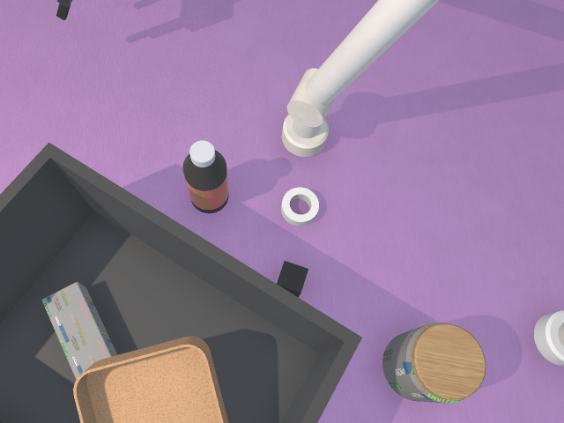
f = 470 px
Less than 1000 mm from the camera: is that where the jar @ (434, 364) is? -> yes
How far into the scene is the block @ (293, 278), counting from the camera? Answer in millimetres. -> Around 630 mm.
Of the surface at (310, 118) and the surface at (460, 330), which one is farther from the camera? -> The surface at (310, 118) sits farther back.
If I drew a straight line from the block @ (293, 278) to the jar @ (434, 364), how long would it be? Answer in millimetres. -> I get 206 mm.
